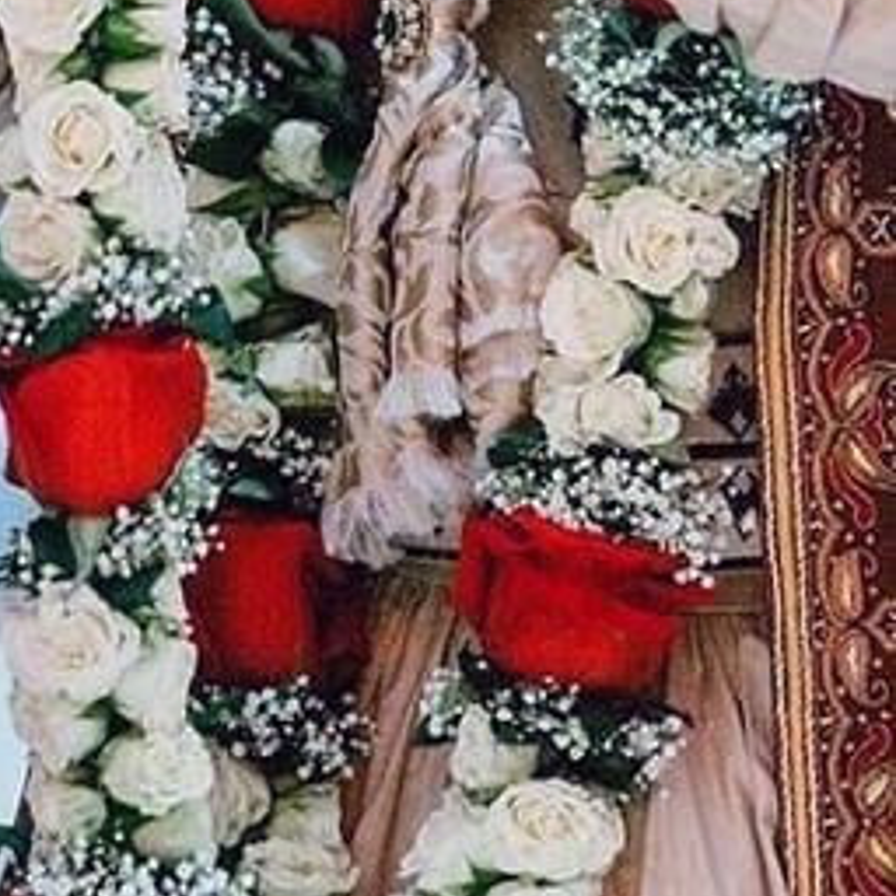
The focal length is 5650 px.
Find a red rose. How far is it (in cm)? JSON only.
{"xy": [572, 603], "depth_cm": 170.9}
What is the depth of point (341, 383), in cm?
181.1
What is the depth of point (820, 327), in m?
1.703
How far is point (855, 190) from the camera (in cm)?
170.6
